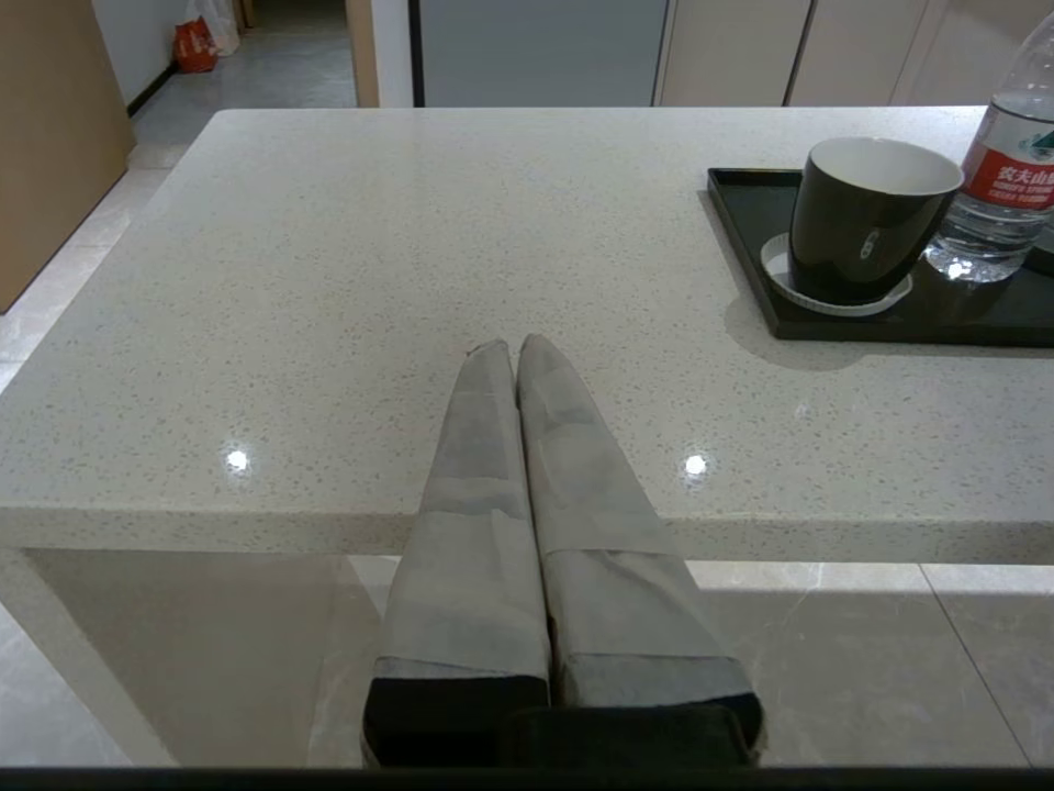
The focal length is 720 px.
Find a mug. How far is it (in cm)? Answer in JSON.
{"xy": [863, 213], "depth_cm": 44.0}
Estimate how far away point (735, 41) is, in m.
1.800
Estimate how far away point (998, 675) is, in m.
1.108
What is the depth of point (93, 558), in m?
0.437
